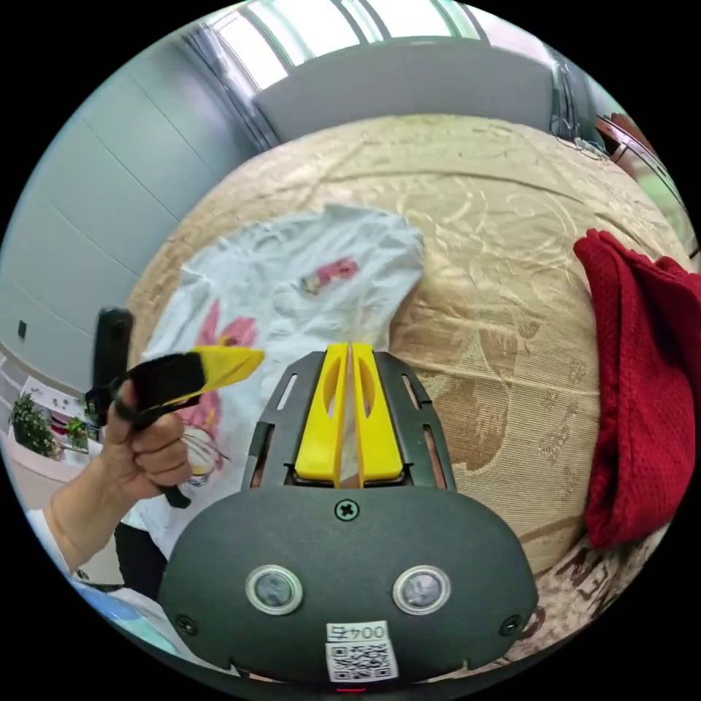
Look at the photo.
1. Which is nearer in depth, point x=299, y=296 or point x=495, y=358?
Point x=495, y=358.
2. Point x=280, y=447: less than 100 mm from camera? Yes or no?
Yes.
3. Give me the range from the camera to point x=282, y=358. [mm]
217 mm.
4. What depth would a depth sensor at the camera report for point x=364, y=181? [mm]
326 mm.
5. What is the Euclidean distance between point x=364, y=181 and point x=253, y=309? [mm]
337 mm.
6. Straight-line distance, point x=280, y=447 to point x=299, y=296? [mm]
208 mm.
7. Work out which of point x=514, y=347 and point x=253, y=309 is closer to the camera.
Point x=514, y=347.
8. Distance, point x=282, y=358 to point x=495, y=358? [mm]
213 mm.
